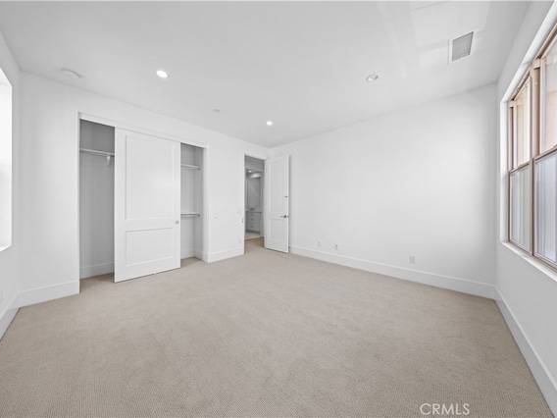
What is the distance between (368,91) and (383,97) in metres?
0.32

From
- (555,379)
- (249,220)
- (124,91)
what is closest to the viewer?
(555,379)

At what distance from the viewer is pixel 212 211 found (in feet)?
14.5

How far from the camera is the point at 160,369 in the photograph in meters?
1.53

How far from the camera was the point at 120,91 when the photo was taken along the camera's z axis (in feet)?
9.58

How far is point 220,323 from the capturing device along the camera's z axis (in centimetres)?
212

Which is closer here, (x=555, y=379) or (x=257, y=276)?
(x=555, y=379)

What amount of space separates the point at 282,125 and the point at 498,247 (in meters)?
3.65

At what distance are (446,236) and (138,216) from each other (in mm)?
4736

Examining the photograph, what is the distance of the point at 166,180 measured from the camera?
3756mm

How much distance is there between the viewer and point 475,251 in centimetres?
275

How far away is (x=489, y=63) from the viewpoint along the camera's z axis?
7.41ft

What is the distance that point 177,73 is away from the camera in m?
2.48

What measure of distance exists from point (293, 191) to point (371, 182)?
1873mm

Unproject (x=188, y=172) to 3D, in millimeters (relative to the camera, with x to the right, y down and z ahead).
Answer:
(-1992, -819, 4716)

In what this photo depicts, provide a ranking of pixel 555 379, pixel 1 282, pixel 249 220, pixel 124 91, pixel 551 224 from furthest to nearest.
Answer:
pixel 249 220, pixel 124 91, pixel 1 282, pixel 551 224, pixel 555 379

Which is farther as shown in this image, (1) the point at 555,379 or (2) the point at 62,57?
(2) the point at 62,57

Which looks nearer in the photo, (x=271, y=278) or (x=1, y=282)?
(x=1, y=282)

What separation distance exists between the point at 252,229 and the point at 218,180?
5.16m

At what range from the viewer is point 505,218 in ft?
7.88

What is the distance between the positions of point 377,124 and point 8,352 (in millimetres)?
5061

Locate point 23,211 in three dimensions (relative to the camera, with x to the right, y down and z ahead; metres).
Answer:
(-2.98, 0.03, 2.51)

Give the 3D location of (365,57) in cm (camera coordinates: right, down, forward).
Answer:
(91, -158, 218)
